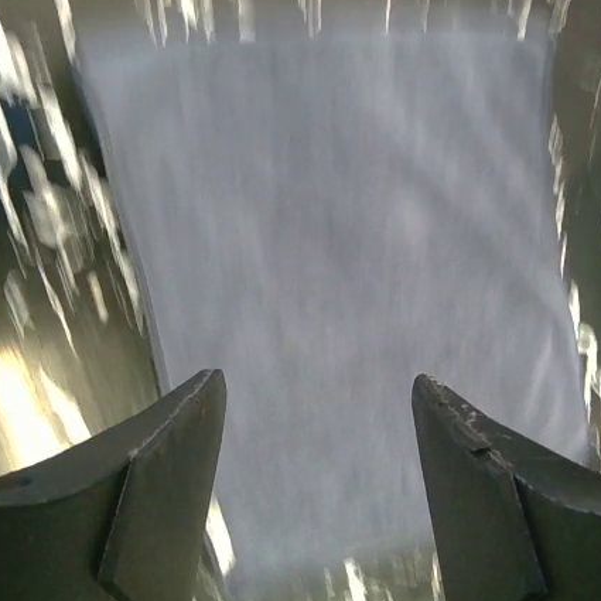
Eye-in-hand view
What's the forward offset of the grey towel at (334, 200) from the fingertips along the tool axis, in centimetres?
19.0 cm in the pointing direction.
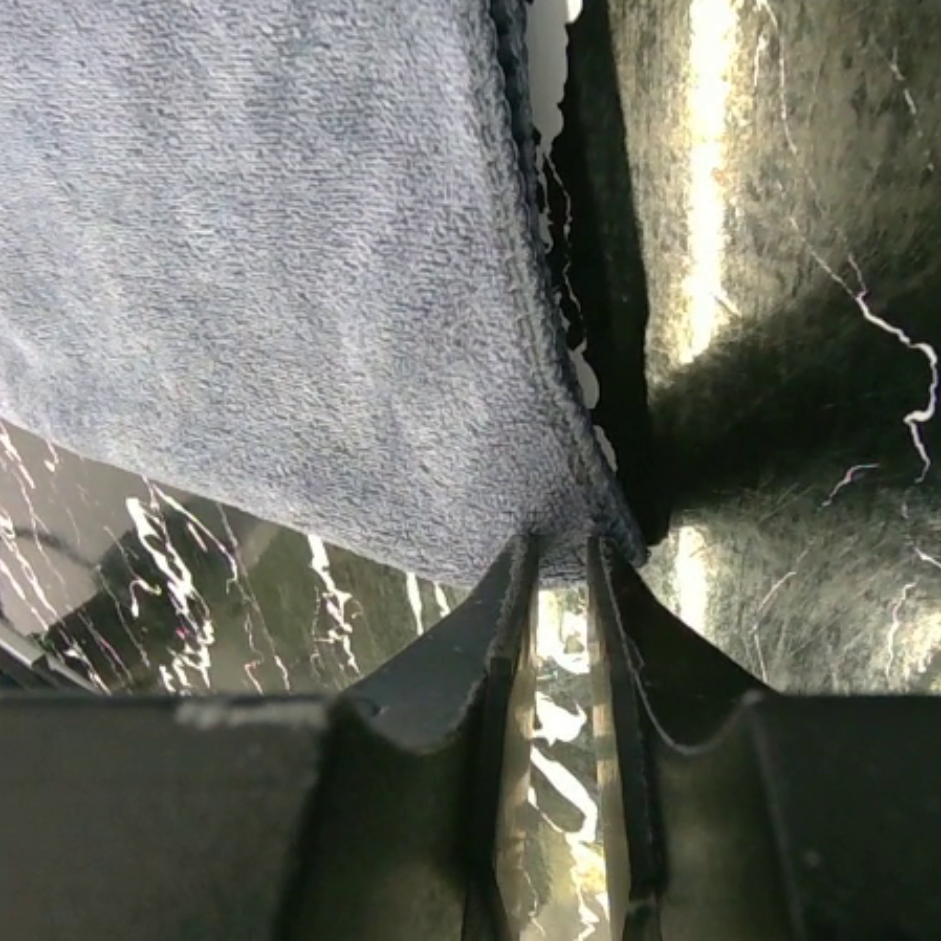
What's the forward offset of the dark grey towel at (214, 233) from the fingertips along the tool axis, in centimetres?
5.0 cm in the pointing direction.
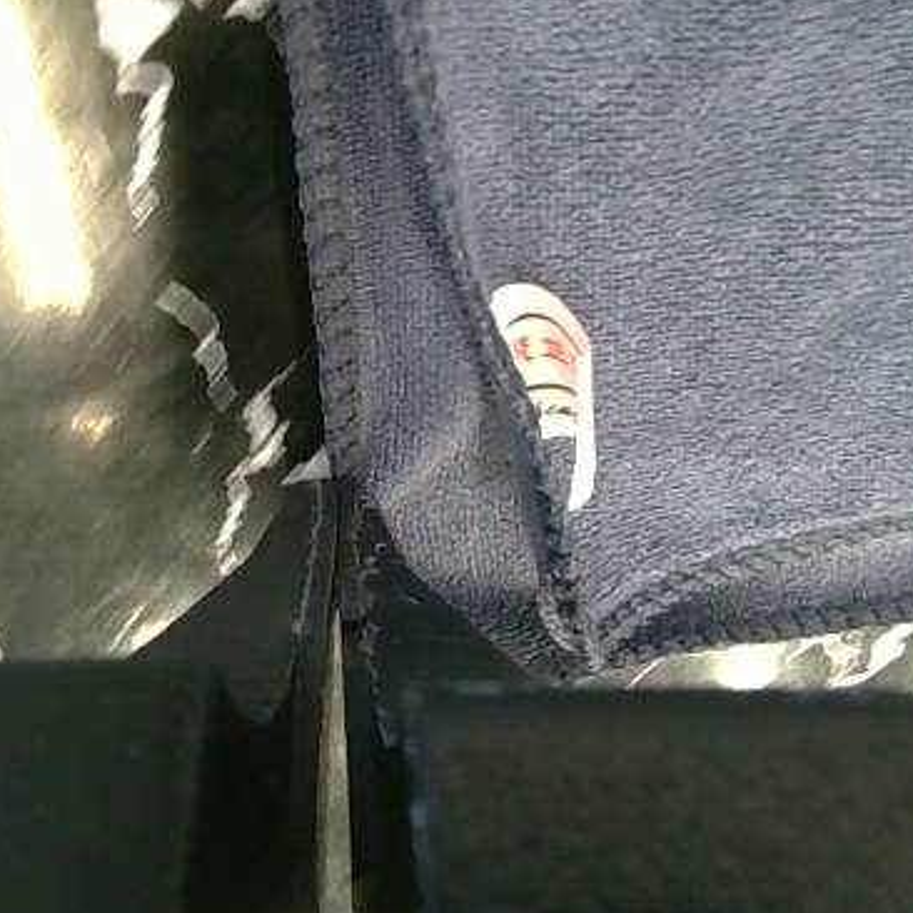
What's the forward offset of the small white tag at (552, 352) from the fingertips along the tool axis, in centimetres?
1.8 cm in the pointing direction.
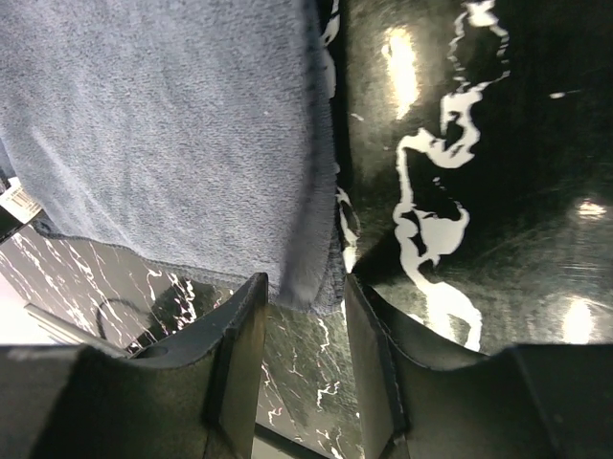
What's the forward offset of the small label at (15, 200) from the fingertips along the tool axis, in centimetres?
10.9 cm in the pointing direction.
